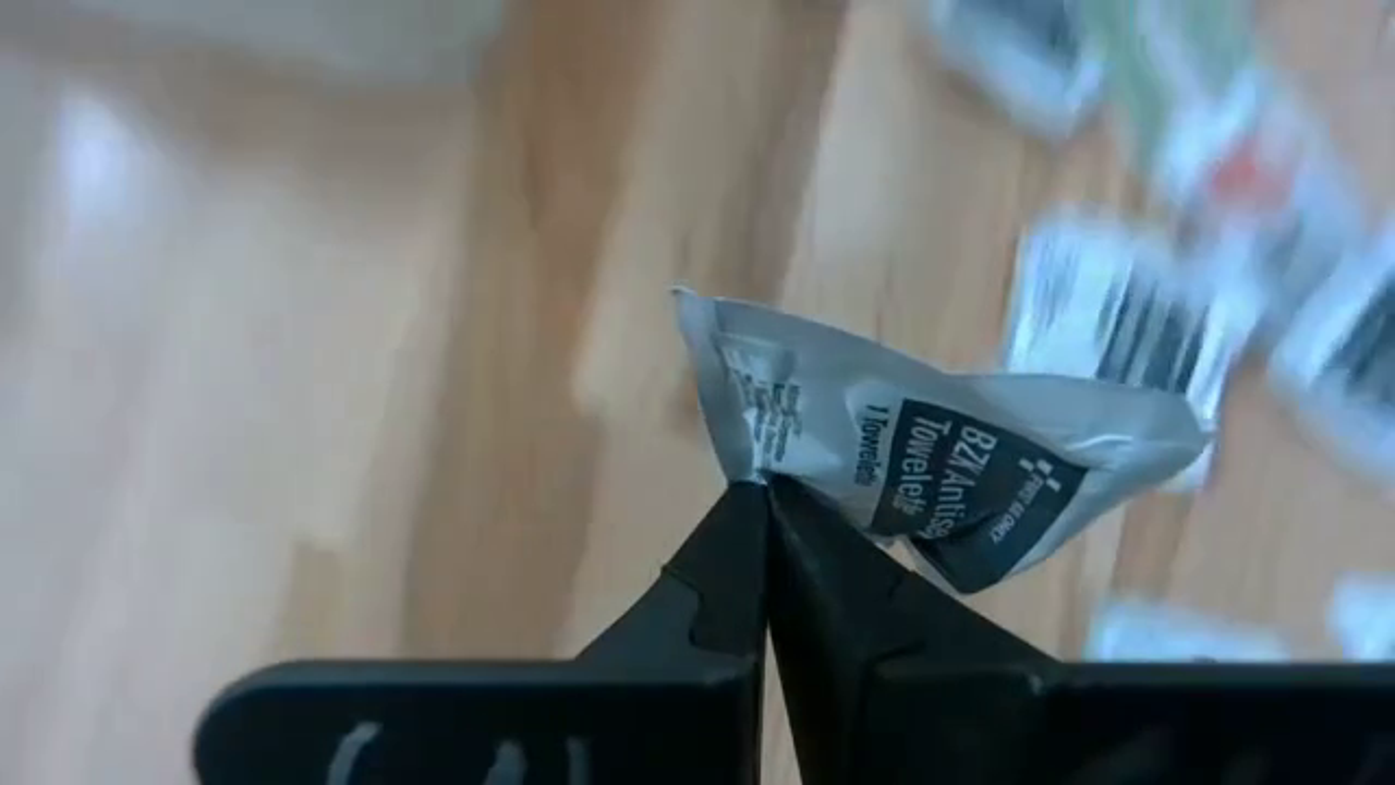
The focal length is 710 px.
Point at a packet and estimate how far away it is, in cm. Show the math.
Position in the image: (1117, 319)
Edge pixels: (1015, 283), (1244, 348)
Size in the image = sqrt((1244 - 1015)^2 + (348 - 283)^2) = 238 px
Physical size: about 5.3 cm
Distance = focal length * physical size / size in the image = 710 * 5.3 / 238 = 15.8 cm
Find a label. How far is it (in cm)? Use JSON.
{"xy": [981, 489], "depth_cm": 11.0}
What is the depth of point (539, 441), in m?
0.168
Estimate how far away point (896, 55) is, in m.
0.172
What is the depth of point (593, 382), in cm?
16.9
